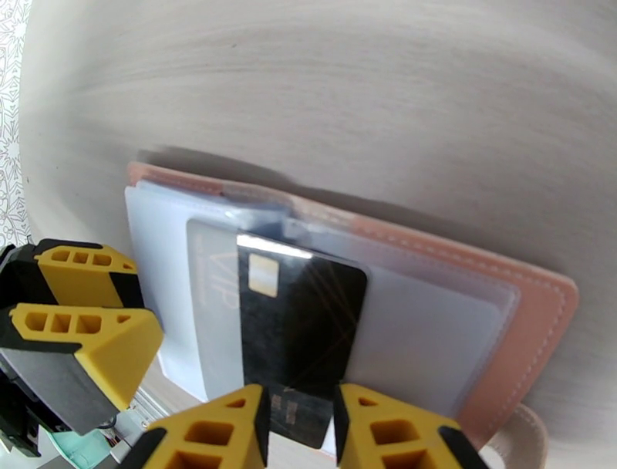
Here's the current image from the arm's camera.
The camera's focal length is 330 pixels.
Query: Give the depth of the black credit card at [309, 309] relative to the camera. No need to be exact. Answer in a sentence.
Result: The black credit card at [309, 309] sits 83 mm from the camera.
Query: Is the spot at pixel [330, 423] nearer the camera than the spot at pixel [385, 301], or is it the reverse? Answer in a sentence.
Result: Between the spot at pixel [330, 423] and the spot at pixel [385, 301], the lens is nearest to the spot at pixel [385, 301].
Query: What's the z-distance of the spot at pixel [176, 409] from the camera? No need to be exact. Answer in a sentence.
Result: The camera sees the spot at pixel [176, 409] at a depth of 203 mm.
Query: In this photo, does the spot at pixel [542, 38] lie less than 100 mm from the point the shot was taken from?
Result: yes
Query: So how far away from us is the spot at pixel [534, 218] in this picture? No need to be exact. Answer in a sentence.
Result: The spot at pixel [534, 218] has a depth from the camera of 56 mm.
